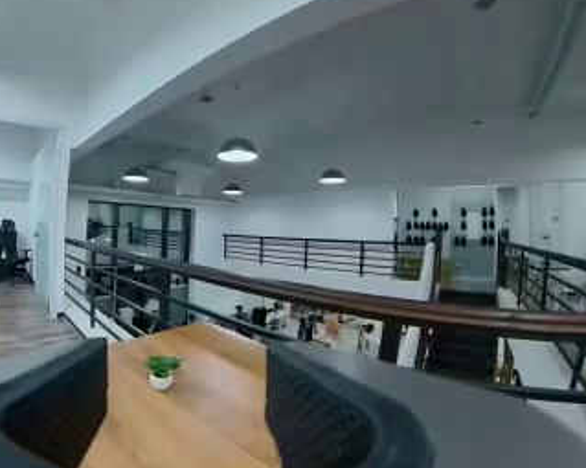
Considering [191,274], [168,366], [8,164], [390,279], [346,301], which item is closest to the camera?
[168,366]

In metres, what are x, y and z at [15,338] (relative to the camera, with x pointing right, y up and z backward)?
(-2.588, -1.165, -1.775)

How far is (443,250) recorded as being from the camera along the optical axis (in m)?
6.80

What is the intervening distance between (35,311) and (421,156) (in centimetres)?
706.6

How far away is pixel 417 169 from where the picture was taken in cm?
575.0

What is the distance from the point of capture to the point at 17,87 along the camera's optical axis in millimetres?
1813

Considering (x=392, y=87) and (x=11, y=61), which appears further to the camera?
(x=392, y=87)

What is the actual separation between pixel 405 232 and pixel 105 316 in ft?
22.07

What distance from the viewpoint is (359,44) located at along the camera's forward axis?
3.20 metres

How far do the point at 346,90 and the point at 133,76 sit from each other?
3472 millimetres

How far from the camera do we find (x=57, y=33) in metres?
1.99

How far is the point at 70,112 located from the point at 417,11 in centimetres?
422.8

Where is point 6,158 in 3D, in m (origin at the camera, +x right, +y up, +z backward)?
(-5.065, 1.332, -3.139)

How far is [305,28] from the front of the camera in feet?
3.80

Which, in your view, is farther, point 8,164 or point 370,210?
point 370,210

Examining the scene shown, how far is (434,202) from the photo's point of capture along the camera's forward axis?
6.88 m

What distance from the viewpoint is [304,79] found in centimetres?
392.5

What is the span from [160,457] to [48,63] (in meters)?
3.97

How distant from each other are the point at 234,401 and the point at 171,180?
18.998 ft

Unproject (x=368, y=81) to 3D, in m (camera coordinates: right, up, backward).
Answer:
(1.263, 2.246, -4.075)

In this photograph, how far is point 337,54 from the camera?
3363 mm

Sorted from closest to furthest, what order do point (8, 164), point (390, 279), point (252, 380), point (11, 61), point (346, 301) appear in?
point (252, 380) → point (346, 301) → point (11, 61) → point (8, 164) → point (390, 279)

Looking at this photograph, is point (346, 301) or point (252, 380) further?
point (346, 301)
